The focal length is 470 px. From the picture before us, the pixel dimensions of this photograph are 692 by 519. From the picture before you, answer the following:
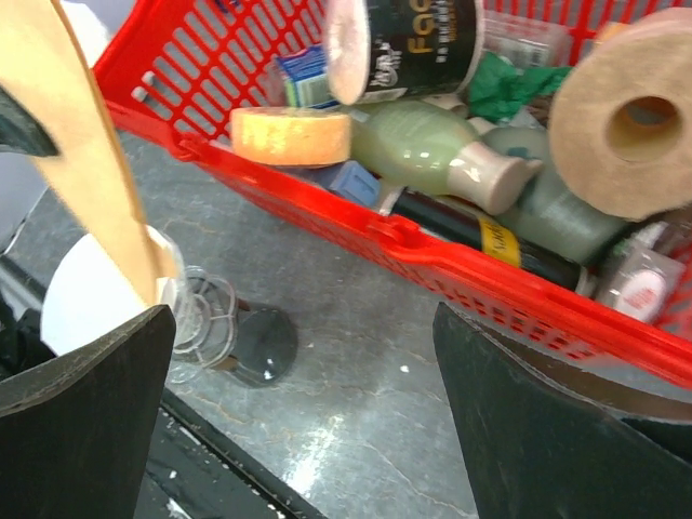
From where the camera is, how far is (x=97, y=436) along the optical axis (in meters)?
0.091

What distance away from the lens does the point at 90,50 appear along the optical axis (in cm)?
62.4

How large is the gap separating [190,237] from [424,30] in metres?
0.365

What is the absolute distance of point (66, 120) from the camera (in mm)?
143

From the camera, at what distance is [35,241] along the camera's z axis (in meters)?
0.676

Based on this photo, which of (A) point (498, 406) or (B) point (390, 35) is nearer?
(A) point (498, 406)

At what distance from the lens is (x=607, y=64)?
29.5 cm

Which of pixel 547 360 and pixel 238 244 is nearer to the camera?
pixel 547 360

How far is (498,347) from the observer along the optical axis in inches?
4.16

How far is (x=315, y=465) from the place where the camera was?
0.434m

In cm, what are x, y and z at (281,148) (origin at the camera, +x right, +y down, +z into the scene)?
(-5.2, -8.9, 37.0)

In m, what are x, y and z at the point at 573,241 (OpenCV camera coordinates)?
(0.175, -0.014, 0.375)

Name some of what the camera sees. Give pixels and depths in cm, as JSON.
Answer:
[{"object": "filter", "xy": [74, 151], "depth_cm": 15.4}, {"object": "dripper", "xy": [84, 315], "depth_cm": 29.0}]

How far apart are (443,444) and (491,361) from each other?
33.6 centimetres

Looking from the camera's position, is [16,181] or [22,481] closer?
[22,481]

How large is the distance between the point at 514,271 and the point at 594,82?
0.578 ft

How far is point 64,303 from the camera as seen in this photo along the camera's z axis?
301mm

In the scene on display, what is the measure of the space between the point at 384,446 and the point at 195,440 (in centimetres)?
20.3
